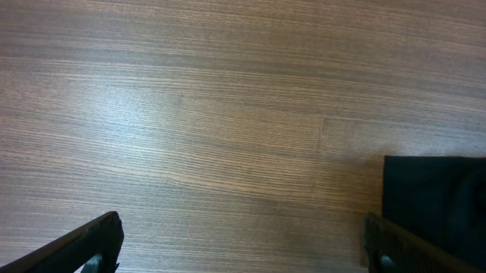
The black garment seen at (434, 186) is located 11.1 inches from the end effector's fingertips.
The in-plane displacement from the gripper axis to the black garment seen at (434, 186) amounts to 8.5 inches right and 3.9 inches down.
